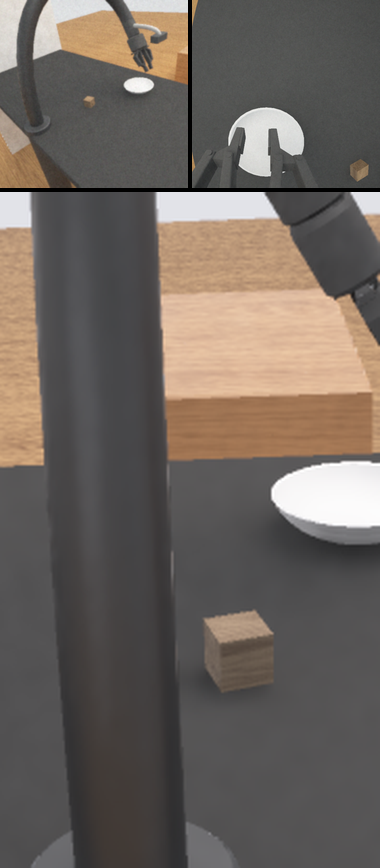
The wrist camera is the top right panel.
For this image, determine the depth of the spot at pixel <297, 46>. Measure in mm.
I'd estimate 217 millimetres.
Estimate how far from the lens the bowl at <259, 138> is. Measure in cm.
Depth: 20.6 centimetres.
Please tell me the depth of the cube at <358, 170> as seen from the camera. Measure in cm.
About 21.1 centimetres from the camera.
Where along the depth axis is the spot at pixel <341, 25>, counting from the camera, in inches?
The spot at pixel <341, 25> sits about 9.0 inches away.
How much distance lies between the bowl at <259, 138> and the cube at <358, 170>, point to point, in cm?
Around 21.0 centimetres.
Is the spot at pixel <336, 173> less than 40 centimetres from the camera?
yes
